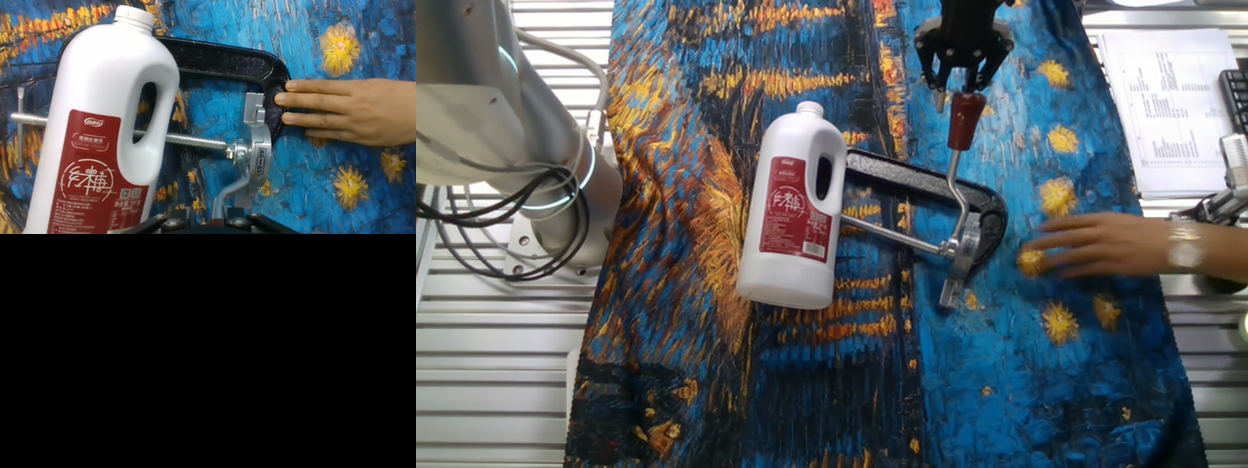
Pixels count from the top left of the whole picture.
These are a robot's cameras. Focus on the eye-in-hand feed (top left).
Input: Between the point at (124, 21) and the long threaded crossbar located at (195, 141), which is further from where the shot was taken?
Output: The long threaded crossbar located at (195, 141).
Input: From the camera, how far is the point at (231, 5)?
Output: Roughly 17.3in.
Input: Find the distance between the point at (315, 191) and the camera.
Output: Roughly 18.2in.
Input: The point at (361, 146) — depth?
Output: Roughly 18.3in.
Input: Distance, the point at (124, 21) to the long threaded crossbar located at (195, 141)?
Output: Roughly 6.3in.
